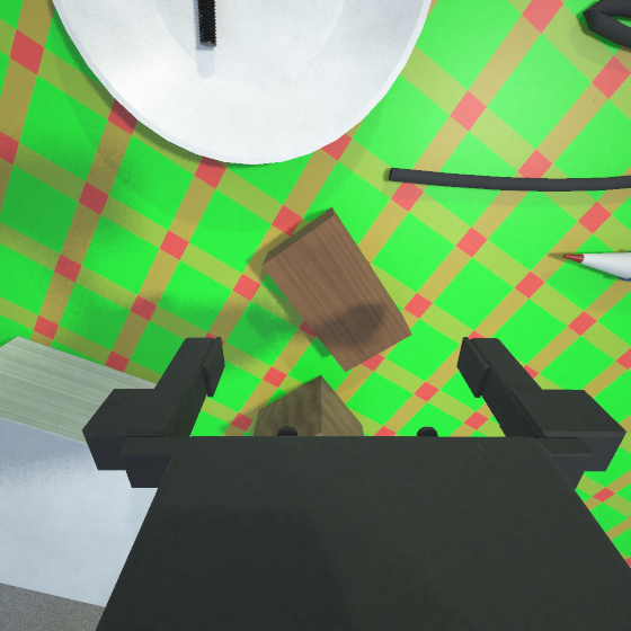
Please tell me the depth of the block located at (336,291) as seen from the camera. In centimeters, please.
Somewhere near 20.1 centimeters.
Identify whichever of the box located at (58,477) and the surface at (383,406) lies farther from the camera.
The farther one is the surface at (383,406).
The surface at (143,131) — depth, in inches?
The depth is 7.5 inches.
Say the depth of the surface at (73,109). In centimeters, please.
About 18.7 centimeters from the camera.
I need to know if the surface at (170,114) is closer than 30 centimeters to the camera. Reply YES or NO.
YES
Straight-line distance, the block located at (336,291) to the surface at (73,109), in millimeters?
Around 167 millimeters.
